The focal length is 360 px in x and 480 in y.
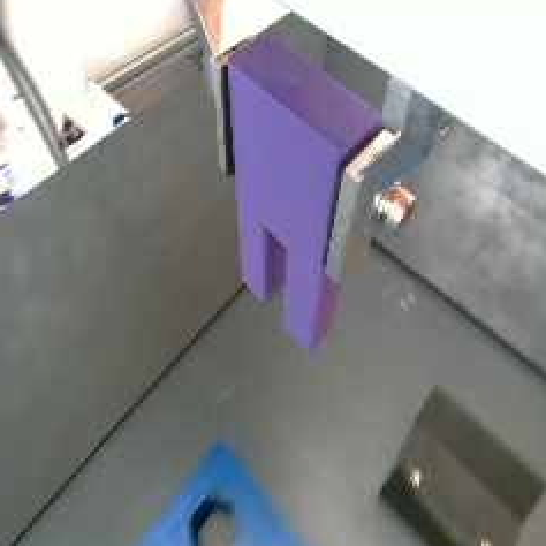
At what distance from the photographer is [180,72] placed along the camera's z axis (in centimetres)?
94.9

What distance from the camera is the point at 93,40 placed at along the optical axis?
75.4 cm

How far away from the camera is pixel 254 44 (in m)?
0.137

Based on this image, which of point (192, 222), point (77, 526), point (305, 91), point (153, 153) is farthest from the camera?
point (192, 222)

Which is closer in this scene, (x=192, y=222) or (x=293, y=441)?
(x=293, y=441)

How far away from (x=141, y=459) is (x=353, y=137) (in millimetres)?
373

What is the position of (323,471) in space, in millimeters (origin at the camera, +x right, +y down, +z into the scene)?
(55, 161, 389)

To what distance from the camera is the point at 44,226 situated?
1.176ft

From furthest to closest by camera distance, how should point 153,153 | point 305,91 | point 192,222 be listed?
point 192,222 → point 153,153 → point 305,91

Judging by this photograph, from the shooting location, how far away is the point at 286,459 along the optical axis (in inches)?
15.55

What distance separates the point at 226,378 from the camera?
43.9 centimetres

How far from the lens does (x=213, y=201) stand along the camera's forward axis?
0.469 m

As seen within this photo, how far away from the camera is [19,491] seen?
347 mm

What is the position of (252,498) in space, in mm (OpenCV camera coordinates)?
(-19, 156, 328)

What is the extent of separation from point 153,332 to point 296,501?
8.45 inches

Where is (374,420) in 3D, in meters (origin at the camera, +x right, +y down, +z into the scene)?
(0.117, 0.128, 0.418)

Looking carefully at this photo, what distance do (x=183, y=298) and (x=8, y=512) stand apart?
23.6 centimetres

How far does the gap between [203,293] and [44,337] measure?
0.590 ft

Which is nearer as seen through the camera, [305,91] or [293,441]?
[305,91]

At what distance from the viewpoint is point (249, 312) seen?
1.595 feet

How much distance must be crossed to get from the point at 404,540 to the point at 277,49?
369mm

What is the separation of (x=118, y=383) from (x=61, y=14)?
33.8 cm
